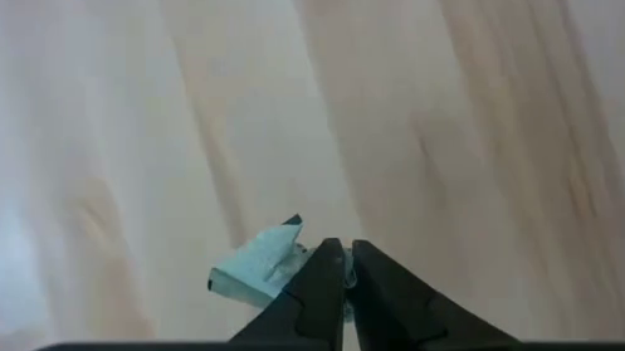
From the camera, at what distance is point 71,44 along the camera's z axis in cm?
15.3

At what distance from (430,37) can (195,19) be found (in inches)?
3.12

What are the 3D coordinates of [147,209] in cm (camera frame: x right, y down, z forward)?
(-6.1, 1.3, 14.9)

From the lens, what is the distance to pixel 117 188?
0.151 meters

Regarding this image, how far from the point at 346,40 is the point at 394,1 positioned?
0.019 metres

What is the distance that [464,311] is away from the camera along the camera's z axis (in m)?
0.067

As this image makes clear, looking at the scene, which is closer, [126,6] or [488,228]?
[488,228]

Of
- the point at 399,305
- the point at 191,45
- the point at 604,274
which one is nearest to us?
the point at 399,305

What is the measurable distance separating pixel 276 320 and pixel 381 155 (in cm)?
7.8

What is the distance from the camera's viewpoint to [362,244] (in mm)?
103

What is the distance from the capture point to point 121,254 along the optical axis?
0.499 feet

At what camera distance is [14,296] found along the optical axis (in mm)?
164

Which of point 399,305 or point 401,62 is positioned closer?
point 399,305

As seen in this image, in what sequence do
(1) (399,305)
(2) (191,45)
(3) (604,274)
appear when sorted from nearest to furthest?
(1) (399,305), (3) (604,274), (2) (191,45)

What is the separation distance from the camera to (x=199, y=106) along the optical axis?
0.469ft

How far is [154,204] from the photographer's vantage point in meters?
0.148

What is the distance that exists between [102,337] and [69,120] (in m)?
0.085

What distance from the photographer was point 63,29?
0.503 feet

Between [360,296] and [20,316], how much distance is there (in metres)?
0.154

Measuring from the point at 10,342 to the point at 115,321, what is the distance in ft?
0.172

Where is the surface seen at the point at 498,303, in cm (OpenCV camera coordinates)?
(5.8, 4.0, 12.5)

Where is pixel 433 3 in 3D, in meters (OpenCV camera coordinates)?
(0.037, -0.053, 0.125)

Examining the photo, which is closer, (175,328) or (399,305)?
(399,305)
